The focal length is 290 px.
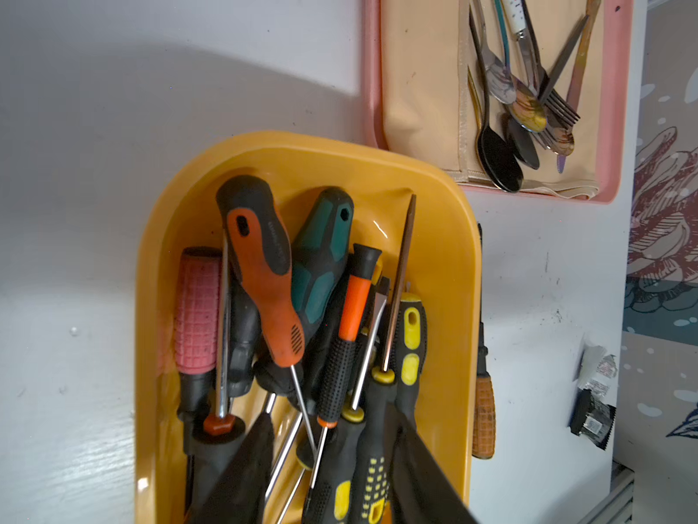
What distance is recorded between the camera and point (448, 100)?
0.225 meters

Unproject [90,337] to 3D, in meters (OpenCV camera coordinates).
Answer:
(-0.120, 0.033, 0.128)

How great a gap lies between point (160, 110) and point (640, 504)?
0.823m

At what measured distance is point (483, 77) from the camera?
0.241 m

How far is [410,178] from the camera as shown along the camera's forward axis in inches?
5.83

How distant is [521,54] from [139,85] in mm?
301

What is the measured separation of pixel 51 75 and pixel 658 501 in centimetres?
85.1

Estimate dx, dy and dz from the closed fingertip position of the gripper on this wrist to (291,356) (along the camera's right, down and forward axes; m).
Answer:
(-0.021, -0.007, 0.043)

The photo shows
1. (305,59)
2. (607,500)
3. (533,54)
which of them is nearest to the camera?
(305,59)

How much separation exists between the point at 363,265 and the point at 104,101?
14.0 centimetres

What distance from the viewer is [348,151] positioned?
120mm

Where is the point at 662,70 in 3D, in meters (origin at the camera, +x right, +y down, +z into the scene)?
(0.484, -0.279, 0.484)

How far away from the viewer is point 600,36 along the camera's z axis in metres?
0.342

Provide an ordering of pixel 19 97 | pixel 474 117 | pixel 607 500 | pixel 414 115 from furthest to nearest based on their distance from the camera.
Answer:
pixel 607 500, pixel 474 117, pixel 414 115, pixel 19 97

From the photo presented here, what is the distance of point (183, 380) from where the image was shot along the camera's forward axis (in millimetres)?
133

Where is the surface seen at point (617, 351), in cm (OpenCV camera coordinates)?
(38.9, 12.2, 45.8)

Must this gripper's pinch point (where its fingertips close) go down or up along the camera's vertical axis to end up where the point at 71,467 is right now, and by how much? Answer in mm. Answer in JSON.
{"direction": "down", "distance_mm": 40}

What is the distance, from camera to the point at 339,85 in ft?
0.607

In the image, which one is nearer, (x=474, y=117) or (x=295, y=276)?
(x=295, y=276)

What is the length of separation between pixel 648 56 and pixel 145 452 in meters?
0.763

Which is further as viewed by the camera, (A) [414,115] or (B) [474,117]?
(B) [474,117]

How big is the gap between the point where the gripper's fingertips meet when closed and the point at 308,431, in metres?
0.082

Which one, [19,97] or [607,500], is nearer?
[19,97]

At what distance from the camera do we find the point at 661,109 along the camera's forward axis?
1.597ft

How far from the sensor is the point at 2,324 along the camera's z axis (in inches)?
4.39

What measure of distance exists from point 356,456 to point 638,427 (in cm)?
61.0

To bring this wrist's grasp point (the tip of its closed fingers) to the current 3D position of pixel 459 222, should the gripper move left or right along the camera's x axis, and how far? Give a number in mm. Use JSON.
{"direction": "right", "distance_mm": 65}
